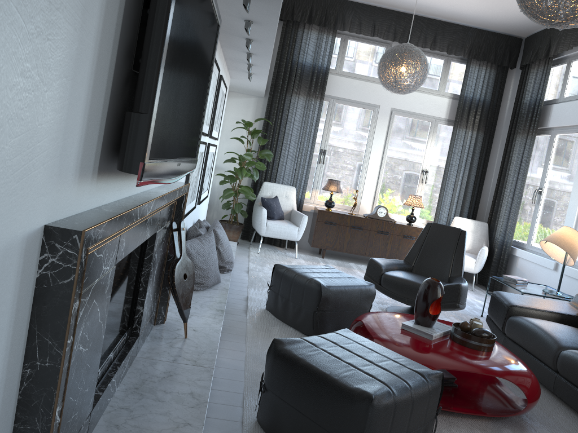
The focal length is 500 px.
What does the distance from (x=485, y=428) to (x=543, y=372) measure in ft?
3.05

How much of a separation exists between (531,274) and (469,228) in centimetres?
107

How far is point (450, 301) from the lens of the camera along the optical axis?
12.8ft

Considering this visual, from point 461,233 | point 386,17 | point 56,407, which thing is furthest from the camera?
point 386,17

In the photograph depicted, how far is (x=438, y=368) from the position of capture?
2.49 meters

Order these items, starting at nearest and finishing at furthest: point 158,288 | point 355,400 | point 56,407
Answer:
1. point 56,407
2. point 355,400
3. point 158,288

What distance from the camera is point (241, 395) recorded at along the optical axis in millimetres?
2374

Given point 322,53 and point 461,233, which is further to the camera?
point 322,53

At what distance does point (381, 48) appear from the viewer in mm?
6634

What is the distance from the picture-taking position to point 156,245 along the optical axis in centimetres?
222

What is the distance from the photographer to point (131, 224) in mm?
1434

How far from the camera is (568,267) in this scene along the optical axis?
5.02 m

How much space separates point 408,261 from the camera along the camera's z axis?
4.62 meters

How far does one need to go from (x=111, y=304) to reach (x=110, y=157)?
2.10 ft

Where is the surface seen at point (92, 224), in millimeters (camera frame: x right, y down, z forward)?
(-429, 62, 1094)

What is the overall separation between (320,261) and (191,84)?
4.48 m

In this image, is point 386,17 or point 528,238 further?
point 386,17

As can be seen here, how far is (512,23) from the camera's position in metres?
6.16

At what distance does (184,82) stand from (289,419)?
1345 millimetres

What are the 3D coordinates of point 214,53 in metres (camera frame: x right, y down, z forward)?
(-0.35, -0.67, 2.33)

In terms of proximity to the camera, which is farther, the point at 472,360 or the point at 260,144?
the point at 260,144

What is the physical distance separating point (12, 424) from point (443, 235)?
4.08 metres

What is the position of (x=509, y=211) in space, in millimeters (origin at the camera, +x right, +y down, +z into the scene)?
(2713, 188, 6156)
